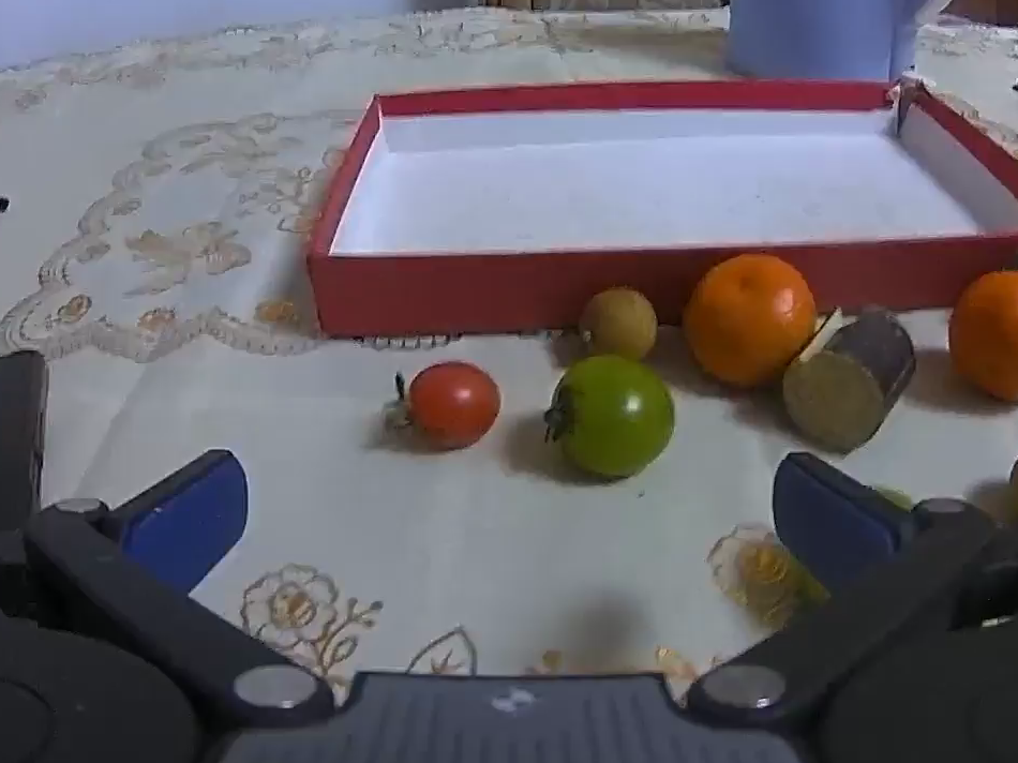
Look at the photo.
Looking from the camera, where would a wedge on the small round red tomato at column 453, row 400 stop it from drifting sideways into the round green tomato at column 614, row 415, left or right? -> right
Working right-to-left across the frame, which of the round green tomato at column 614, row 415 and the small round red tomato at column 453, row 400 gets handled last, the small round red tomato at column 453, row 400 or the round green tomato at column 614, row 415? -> the small round red tomato
